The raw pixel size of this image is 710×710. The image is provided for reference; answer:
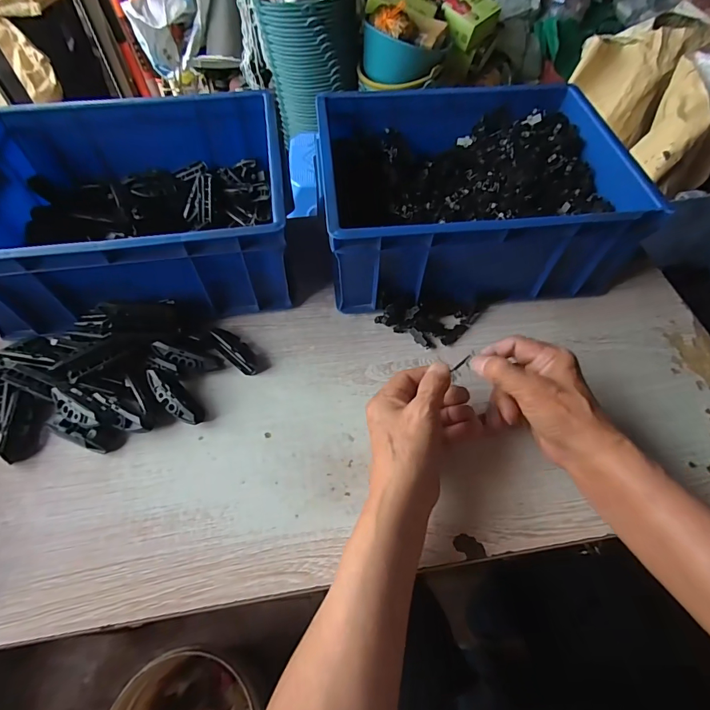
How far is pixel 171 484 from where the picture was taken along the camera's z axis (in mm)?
377

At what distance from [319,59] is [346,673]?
1.508 m

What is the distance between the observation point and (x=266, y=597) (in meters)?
0.331

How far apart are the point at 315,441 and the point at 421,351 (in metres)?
0.156

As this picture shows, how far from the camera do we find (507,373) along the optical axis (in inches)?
13.60

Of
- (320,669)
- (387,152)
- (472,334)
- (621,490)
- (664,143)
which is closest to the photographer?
(320,669)

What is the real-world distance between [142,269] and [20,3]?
1.598 metres

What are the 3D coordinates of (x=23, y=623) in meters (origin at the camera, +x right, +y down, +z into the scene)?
(-0.253, 0.205, 0.309)

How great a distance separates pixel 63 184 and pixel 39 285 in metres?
0.243

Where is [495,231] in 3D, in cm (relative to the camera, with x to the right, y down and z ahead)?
(13.5, -11.8, 38.9)

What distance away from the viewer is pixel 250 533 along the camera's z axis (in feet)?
1.165

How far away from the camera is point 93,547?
13.58 inches

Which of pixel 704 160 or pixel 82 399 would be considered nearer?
pixel 82 399

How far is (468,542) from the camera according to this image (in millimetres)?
353

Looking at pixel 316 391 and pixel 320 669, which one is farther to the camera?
pixel 316 391

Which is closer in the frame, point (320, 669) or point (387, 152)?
point (320, 669)

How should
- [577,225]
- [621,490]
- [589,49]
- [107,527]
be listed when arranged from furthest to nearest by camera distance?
[589,49] > [577,225] > [107,527] > [621,490]

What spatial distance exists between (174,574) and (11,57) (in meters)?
1.841

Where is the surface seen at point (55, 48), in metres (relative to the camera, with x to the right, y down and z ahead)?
(-1.094, -1.117, 1.480)

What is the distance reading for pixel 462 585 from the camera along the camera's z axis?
3.314ft

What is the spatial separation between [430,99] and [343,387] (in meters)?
0.396

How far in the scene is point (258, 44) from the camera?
1300 mm

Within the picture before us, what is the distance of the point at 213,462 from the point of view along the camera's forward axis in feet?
1.275
